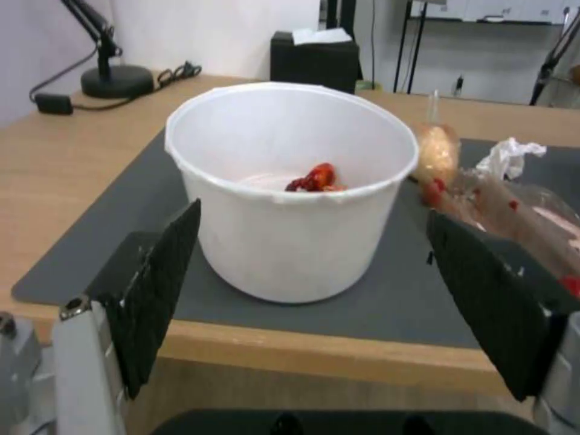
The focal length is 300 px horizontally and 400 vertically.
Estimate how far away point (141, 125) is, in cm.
52.8
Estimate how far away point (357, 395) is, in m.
1.084
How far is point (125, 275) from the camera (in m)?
0.081
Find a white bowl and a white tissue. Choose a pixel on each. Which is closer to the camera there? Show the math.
White bowl: at (284, 246), depth ≈ 22.7 cm
White tissue: at (504, 161), depth ≈ 43.9 cm
Comparison: 22.7 < 43.9
Closer to the camera: white bowl
